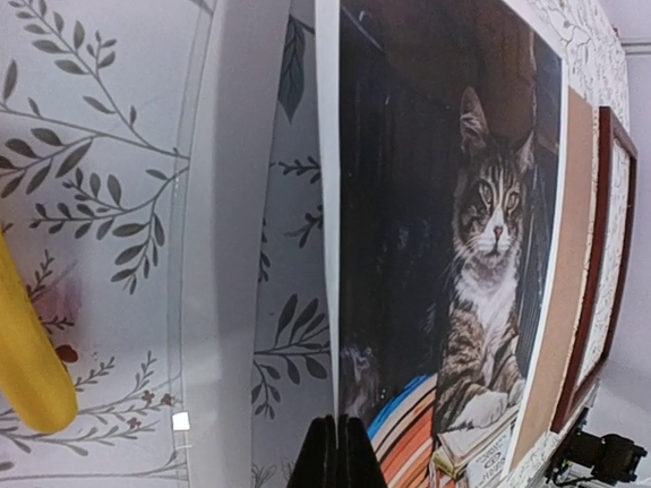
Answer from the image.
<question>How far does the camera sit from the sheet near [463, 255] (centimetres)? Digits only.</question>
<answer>19.1</answer>
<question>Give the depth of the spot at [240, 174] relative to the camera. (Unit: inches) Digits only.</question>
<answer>4.4</answer>
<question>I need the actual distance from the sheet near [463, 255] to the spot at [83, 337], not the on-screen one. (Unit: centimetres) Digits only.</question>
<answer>17.2</answer>
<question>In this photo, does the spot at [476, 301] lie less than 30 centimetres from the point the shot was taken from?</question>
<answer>yes</answer>
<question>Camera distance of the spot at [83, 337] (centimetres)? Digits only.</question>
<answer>8.8</answer>
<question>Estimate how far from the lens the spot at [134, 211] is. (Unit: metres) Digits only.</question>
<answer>0.094</answer>
